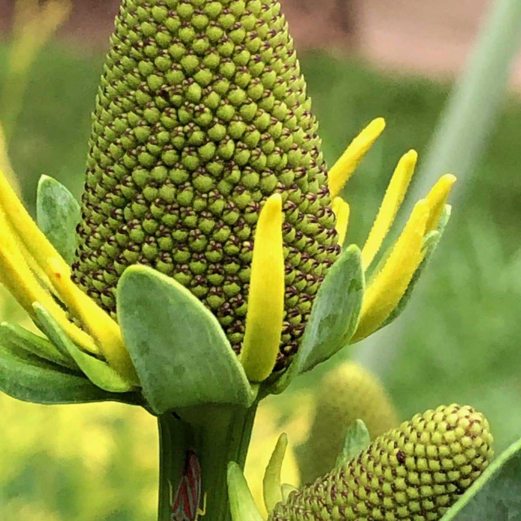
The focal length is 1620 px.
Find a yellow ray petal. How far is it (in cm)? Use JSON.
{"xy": [265, 293], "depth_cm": 11.5}
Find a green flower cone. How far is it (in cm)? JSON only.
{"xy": [202, 133], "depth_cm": 11.9}
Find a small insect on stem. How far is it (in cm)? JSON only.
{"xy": [187, 499], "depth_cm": 12.6}
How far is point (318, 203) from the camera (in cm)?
12.6
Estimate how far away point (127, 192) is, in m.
0.12
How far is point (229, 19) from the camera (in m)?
0.12
